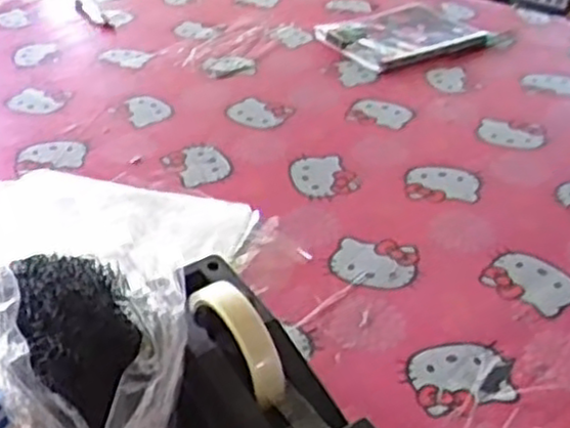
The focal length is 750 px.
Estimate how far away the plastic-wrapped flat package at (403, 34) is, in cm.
115.3
